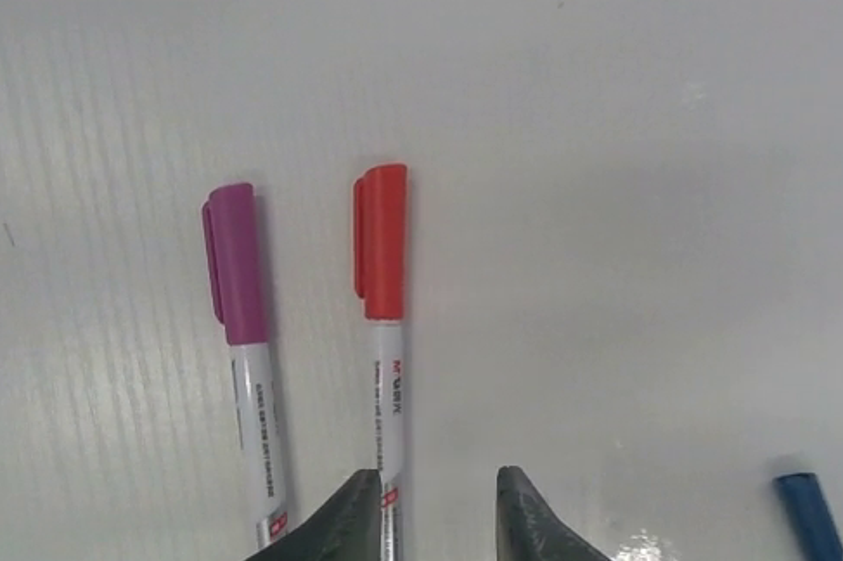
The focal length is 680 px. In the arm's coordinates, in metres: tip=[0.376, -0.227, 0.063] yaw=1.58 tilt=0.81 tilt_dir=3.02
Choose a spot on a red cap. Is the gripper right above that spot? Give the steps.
Red cap: pixel (381, 189)
Spot straight below the gripper: (422, 447)
Offset right in the image: about -0.011 m
Offset up in the image: about 0.071 m
Image right, in the arm's axes = (cos(yaw), sin(yaw)) = (cos(1.58), sin(1.58)) = (-0.009, 1.000)
Image up, in the arm's axes = (-sin(yaw), cos(yaw)) = (-1.000, -0.009)
Move = offset right * image right + offset up * image up = -0.011 * (-0.009, 1.000) + 0.071 * (-1.000, -0.009) = (-0.071, -0.012) m
Target = tip + move = (0.376, -0.227) + (-0.071, -0.012) = (0.305, -0.239) m
Length of the move = sqrt((-0.071)^2 + (-0.012)^2) = 0.072 m
Lined up (within 0.02 m)? 0.072 >= 0.02, so no
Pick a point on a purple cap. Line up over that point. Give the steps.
Purple cap: pixel (231, 206)
Spot straight below the gripper: (422, 447)
Offset right in the image: about -0.050 m
Offset up in the image: about 0.065 m
Image right, in the arm's axes = (cos(yaw), sin(yaw)) = (cos(1.58), sin(1.58)) = (-0.009, 1.000)
Image up, in the arm's axes = (-sin(yaw), cos(yaw)) = (-1.000, -0.009)
Move = offset right * image right + offset up * image up = -0.050 * (-0.009, 1.000) + 0.065 * (-1.000, -0.009) = (-0.065, -0.051) m
Target = tip + move = (0.376, -0.227) + (-0.065, -0.051) = (0.311, -0.278) m
Length of the move = sqrt((-0.065)^2 + (-0.051)^2) = 0.083 m
Lined up before the move (within 0.02 m)? 0.083 >= 0.02, so no
